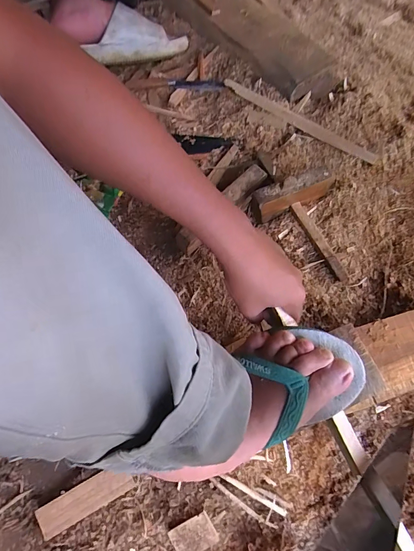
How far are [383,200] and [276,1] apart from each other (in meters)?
0.59

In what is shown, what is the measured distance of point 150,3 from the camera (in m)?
0.82

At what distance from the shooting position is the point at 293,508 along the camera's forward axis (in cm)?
43.1

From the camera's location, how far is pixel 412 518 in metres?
0.41

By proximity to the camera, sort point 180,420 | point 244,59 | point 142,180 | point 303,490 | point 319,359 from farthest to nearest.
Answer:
point 244,59 > point 303,490 > point 319,359 > point 142,180 > point 180,420

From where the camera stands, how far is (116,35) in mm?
698

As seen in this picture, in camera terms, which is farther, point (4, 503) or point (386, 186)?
point (386, 186)

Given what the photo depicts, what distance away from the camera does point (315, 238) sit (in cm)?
55.9

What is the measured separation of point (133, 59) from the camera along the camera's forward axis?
2.444ft

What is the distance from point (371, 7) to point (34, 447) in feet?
3.52

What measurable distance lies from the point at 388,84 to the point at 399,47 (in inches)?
5.16

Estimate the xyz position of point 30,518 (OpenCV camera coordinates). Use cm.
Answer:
(-23.6, 32.5, 46.7)

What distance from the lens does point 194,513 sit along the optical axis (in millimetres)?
450

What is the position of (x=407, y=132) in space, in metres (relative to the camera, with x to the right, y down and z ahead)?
(0.363, -0.259, 0.633)

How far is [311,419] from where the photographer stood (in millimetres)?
342

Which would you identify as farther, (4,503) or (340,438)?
(4,503)

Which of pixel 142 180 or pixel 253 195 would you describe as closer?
pixel 142 180

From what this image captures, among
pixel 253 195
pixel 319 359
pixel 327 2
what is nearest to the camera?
pixel 319 359

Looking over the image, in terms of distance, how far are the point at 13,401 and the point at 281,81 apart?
710 millimetres

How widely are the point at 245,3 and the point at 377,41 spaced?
30.0 cm

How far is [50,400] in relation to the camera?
162 millimetres

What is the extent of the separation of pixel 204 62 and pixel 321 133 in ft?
1.02

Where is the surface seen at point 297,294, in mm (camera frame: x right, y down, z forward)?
(98, 21, 379)
